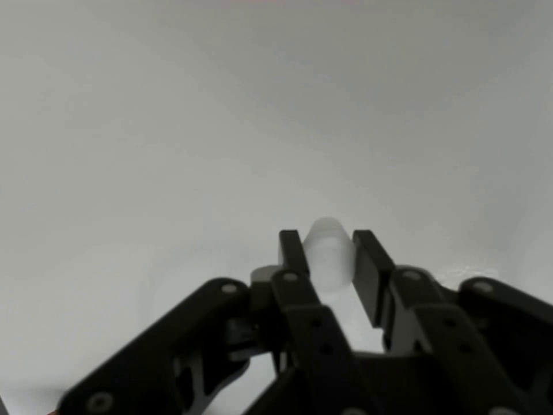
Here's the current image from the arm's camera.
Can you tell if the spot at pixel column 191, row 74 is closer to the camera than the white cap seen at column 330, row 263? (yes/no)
no

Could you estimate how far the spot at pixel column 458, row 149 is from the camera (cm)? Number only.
20.9

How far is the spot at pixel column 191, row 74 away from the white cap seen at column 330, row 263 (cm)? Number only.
11.3

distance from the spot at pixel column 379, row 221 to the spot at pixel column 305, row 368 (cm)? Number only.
15.4

